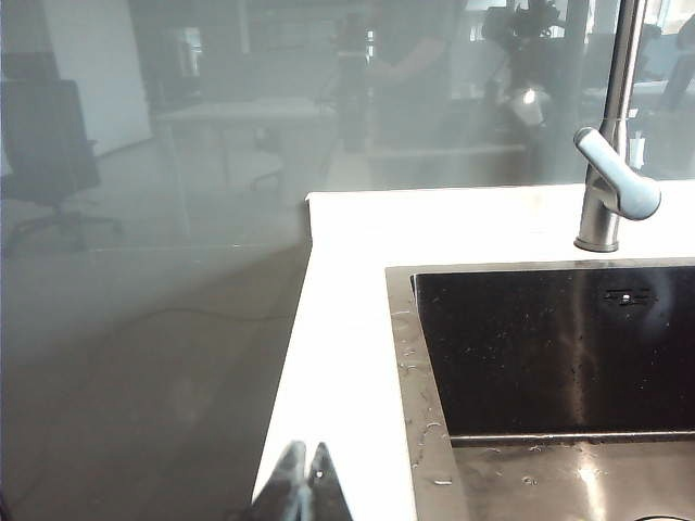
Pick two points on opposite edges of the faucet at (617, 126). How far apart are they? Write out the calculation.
True size ≈ 23.0 cm
Edge pixels: (617, 26), (617, 249)
Size in the image = 249 − 26 = 223 px
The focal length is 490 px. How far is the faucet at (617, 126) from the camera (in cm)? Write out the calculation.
Distance = focal length × true size ÷ size in the image = 490 × 23.0 ÷ 223 = 50.5 cm
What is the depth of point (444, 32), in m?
0.563
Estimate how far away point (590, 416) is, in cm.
55.2
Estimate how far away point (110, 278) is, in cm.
65.7
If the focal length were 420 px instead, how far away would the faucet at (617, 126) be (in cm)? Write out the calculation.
Distance = focal length × true size ÷ size in the image = 420 × 23.0 ÷ 223 = 43.3 cm
